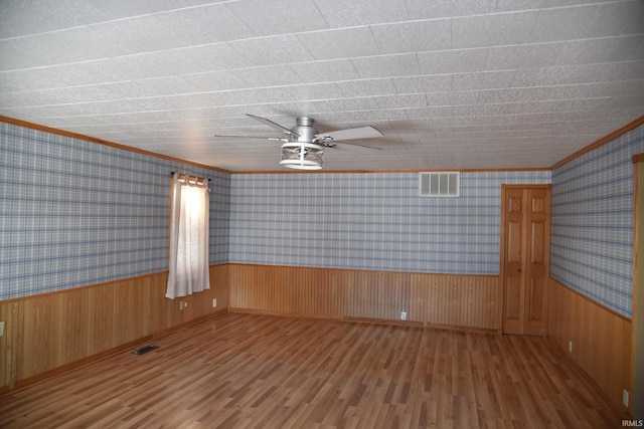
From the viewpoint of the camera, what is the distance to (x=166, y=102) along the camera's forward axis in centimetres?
308

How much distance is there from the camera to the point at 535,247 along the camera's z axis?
6.13m

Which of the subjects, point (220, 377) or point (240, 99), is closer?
point (240, 99)

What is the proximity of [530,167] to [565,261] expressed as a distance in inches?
59.5

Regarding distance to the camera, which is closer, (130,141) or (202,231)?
(130,141)

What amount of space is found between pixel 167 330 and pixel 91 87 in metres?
3.96

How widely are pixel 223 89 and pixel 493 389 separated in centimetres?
367

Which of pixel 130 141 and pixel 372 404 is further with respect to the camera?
pixel 130 141

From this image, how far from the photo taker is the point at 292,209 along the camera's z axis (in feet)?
23.7

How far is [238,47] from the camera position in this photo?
6.78ft

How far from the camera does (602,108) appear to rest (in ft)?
9.59

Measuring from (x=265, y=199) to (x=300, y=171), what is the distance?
0.81 m

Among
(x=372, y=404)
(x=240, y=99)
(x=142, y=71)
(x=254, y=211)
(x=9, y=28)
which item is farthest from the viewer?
(x=254, y=211)

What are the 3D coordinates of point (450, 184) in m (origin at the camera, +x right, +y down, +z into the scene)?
(1.99, -0.47, 6.50)

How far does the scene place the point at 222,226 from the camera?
732cm

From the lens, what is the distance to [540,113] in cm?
312

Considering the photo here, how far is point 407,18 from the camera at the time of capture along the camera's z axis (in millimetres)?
1728

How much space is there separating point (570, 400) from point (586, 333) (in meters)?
0.84

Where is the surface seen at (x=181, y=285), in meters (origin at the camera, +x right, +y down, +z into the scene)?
(-2.00, 1.02, 5.96)

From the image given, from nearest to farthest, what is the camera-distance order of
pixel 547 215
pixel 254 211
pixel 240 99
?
pixel 240 99
pixel 547 215
pixel 254 211

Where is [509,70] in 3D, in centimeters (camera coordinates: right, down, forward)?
(103, -79, 229)

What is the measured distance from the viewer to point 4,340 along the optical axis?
3.71 m

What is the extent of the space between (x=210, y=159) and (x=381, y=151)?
2486 millimetres
